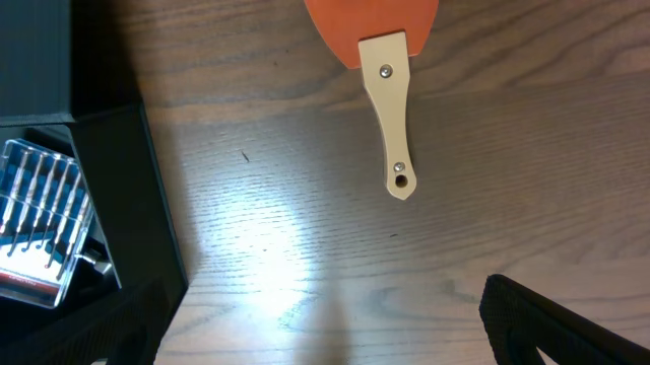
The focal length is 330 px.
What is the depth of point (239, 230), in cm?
30.0
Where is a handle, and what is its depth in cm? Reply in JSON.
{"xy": [382, 50], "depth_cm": 23.2}
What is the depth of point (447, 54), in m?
0.250
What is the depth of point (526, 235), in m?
0.308
